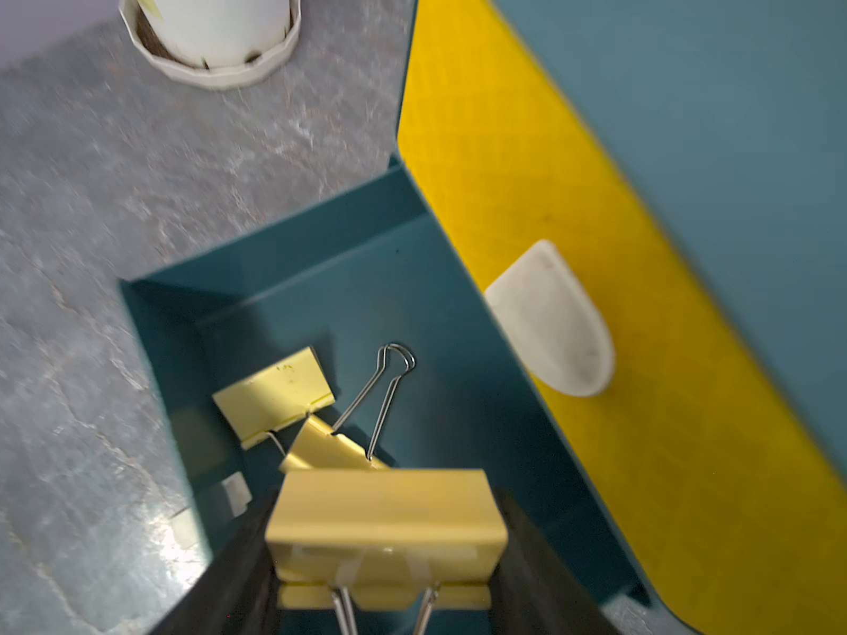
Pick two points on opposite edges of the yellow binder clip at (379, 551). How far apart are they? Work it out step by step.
Physical size ≈ 4.7 cm
Edges: (269, 551), (505, 551)
Size in the image = 505 - 269 = 236 px
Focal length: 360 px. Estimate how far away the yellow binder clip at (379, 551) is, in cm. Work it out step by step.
Depth = focal length × physical size / size in the image = 360 × 4.7 / 236 = 7.2 cm
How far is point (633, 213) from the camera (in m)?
0.070
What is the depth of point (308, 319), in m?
0.206
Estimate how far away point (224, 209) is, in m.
0.301
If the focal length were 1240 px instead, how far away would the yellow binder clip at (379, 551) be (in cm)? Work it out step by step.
Depth = focal length × physical size / size in the image = 1240 × 4.7 / 236 = 24.7 cm
